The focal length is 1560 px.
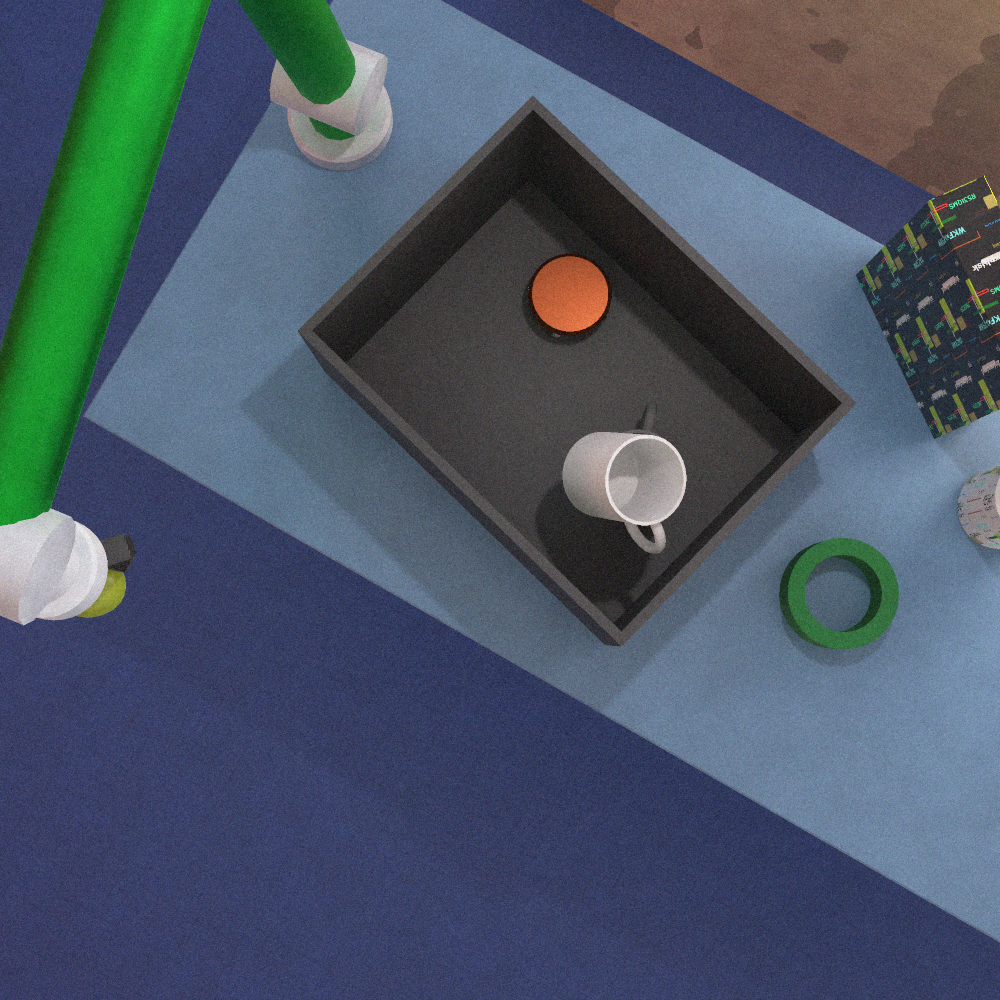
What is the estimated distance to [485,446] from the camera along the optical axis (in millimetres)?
1597

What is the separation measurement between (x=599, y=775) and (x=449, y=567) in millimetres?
740

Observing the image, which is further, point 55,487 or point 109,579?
point 109,579

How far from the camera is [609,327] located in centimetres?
160.7

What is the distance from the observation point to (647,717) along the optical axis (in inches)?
62.04

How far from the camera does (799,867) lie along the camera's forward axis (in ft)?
7.264

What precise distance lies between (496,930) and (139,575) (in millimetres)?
719

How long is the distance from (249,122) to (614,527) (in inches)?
41.25

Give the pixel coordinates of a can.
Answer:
[569, 297]

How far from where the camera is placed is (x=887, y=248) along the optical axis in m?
1.488

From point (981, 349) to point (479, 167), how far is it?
47.4cm

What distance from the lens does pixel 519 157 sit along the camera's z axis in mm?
1509

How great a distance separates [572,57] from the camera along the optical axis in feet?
7.601

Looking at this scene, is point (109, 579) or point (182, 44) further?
point (109, 579)

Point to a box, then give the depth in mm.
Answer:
[944,305], 1409 mm

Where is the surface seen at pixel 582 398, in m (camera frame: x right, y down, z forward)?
(0.085, -0.104, 1.601)

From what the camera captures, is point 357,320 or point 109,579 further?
point 357,320

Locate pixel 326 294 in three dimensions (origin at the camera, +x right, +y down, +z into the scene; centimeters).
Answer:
(-17.9, -21.2, 161.4)

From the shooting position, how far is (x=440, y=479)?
150.9cm
